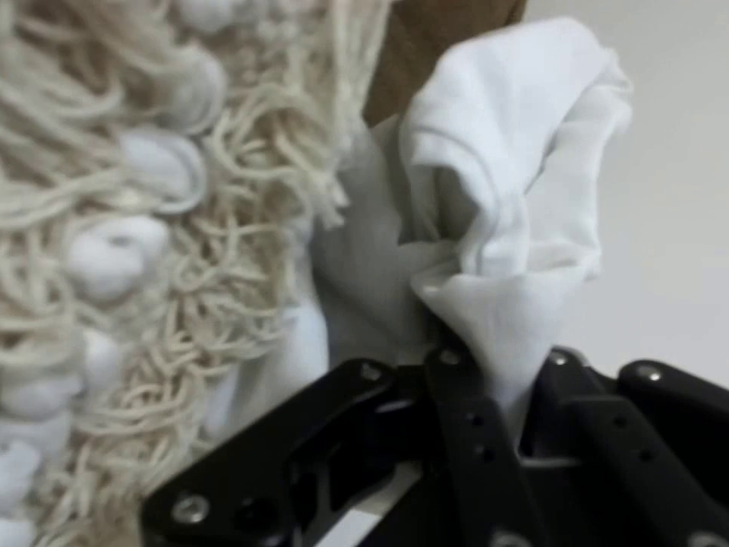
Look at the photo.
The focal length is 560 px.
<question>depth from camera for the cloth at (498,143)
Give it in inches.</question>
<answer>approx. 5.0 in</answer>
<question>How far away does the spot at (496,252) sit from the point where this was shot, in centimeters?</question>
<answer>approx. 12.6 cm</answer>
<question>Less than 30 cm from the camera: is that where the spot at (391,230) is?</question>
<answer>yes</answer>
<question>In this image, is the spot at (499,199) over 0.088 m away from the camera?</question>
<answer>yes</answer>
